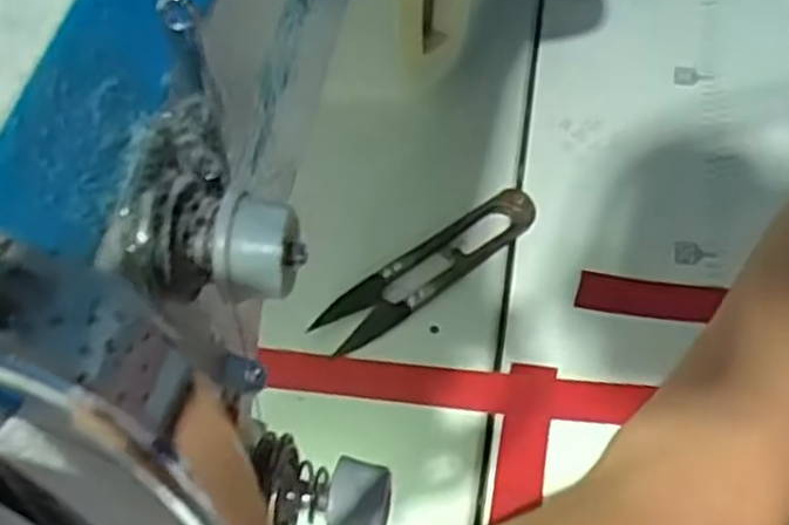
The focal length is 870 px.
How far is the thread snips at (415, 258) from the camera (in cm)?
34.3
